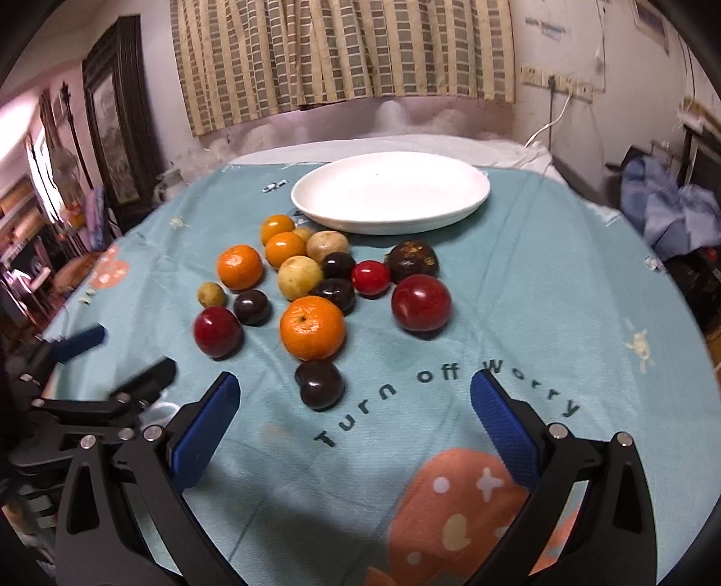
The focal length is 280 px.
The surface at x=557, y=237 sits 8.8 inches from the camera.
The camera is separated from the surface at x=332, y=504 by 4.3 inches.
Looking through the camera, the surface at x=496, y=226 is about 10.3 inches away.
